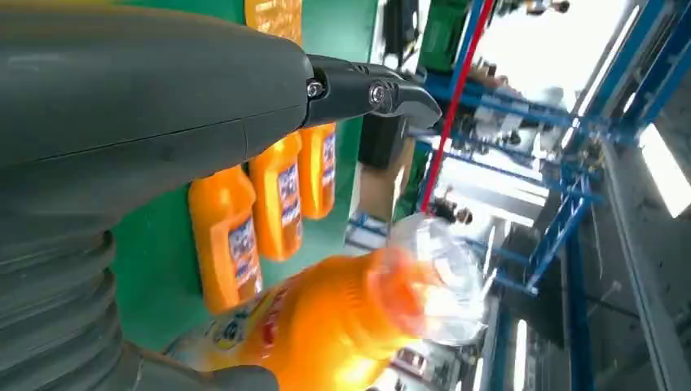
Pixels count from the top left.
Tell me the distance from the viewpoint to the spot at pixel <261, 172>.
48.7 centimeters
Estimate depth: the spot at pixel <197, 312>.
51.4 centimeters
